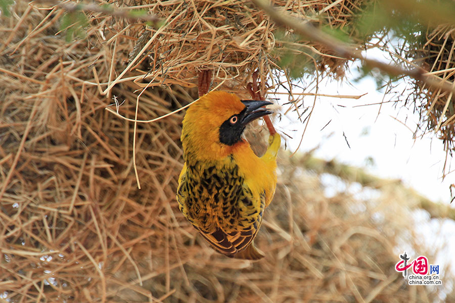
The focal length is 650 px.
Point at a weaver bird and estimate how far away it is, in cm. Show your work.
Pixel: (225, 173)
Edges: (219, 91), (231, 256)
Apparent span = √((231 − 219)² + (256 − 91)²) = 165 px
Real span ≈ 9.8 cm
Distance from the camera = focal length × real span ÷ apparent span = 650 × 9.8 ÷ 165 = 38.6 cm
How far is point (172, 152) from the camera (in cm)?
44.2
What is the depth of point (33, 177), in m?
0.431
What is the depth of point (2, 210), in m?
0.427
